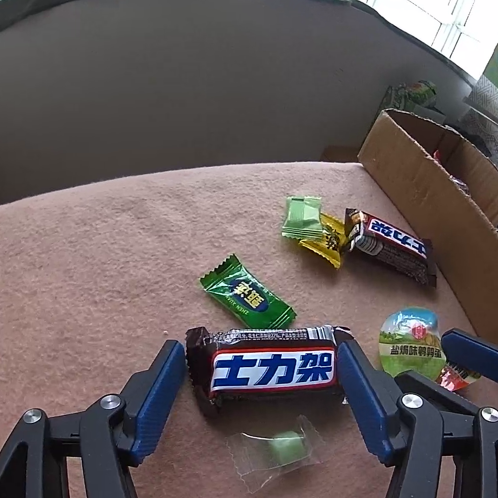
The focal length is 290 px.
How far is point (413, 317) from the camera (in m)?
0.145
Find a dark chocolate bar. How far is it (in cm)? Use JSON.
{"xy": [374, 236], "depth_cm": 16.8}
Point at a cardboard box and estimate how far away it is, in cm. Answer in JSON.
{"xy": [488, 282], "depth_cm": 15.2}
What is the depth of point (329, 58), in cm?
54.4
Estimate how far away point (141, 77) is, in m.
0.435
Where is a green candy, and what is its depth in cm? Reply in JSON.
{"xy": [229, 282], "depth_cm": 14.6}
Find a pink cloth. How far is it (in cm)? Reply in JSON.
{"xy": [37, 302], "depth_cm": 11.6}
